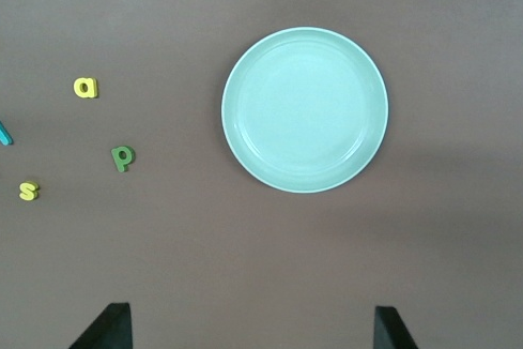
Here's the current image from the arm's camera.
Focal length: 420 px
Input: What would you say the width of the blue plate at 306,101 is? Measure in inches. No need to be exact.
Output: 8 inches
